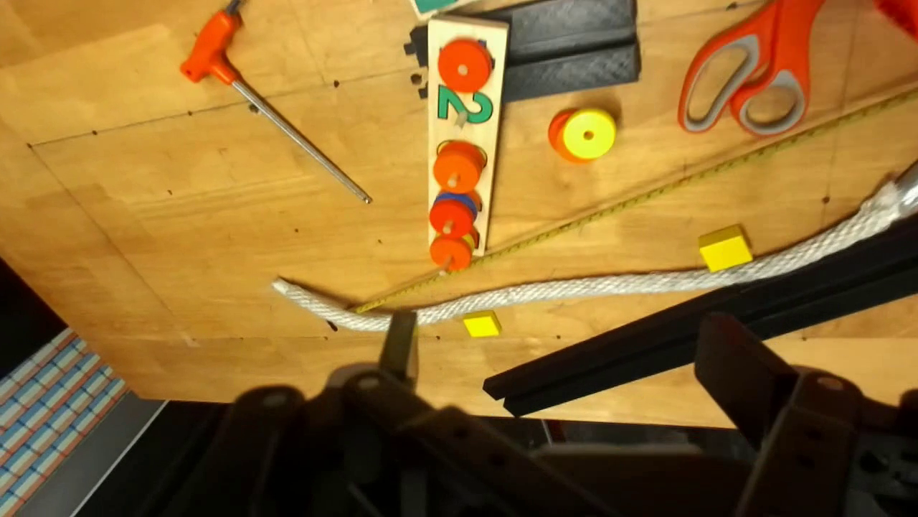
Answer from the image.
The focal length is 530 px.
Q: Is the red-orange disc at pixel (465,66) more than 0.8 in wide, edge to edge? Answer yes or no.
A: yes
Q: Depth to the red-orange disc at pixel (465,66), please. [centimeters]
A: 35.5 cm
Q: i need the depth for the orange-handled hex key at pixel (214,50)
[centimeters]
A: 41.9 cm
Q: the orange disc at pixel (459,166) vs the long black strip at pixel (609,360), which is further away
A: the long black strip
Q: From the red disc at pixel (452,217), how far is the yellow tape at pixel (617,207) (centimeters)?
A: 13.5 cm
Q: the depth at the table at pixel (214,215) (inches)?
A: 22.3 in
